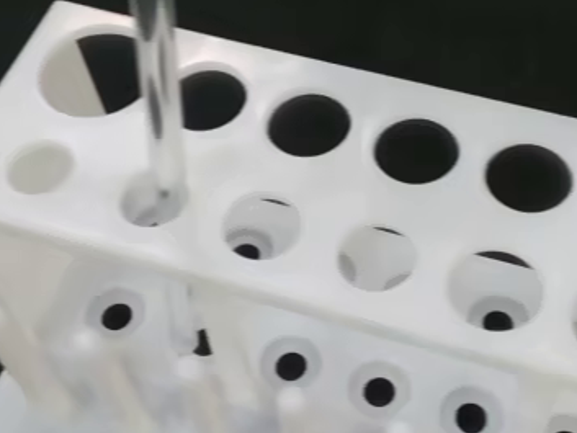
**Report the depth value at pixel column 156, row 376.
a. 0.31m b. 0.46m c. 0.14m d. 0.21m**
a

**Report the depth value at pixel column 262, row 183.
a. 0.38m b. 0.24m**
b

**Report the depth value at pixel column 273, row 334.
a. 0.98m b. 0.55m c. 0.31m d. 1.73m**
c

